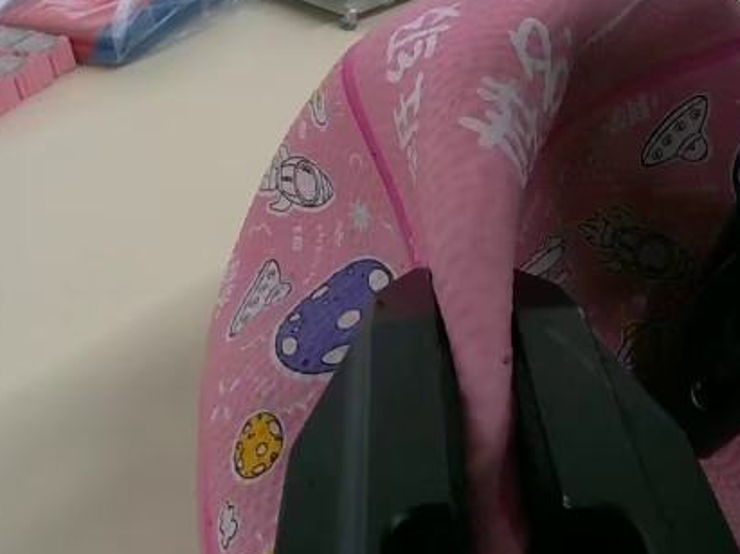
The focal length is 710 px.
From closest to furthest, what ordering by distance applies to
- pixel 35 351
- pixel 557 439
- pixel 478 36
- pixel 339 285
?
1. pixel 557 439
2. pixel 478 36
3. pixel 339 285
4. pixel 35 351

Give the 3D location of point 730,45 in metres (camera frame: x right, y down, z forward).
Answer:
(0.067, -0.043, 0.127)

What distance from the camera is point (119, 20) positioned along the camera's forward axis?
1.410ft

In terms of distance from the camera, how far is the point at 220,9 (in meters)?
0.515

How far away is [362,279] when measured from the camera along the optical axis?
119mm

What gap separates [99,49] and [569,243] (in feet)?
1.263

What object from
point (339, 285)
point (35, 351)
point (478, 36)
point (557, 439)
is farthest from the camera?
point (35, 351)

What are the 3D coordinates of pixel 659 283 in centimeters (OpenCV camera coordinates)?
(6.0, 0.1, 14.6)

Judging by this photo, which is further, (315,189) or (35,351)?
(35,351)

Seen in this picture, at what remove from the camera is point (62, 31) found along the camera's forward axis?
44.1 centimetres

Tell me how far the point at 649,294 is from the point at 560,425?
9.3cm

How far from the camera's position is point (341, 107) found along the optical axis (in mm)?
123

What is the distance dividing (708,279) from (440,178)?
8.5cm

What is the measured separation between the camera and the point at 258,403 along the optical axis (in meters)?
0.121

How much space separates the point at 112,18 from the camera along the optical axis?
0.433 m

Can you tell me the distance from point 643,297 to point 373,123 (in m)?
0.071

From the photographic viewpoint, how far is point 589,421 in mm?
64

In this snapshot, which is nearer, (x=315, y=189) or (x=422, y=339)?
(x=422, y=339)

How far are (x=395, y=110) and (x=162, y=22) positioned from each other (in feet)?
1.353

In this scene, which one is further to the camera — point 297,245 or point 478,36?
point 297,245

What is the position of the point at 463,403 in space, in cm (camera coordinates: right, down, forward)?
(0.9, 1.2, 6.9)

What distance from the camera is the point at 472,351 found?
70 millimetres
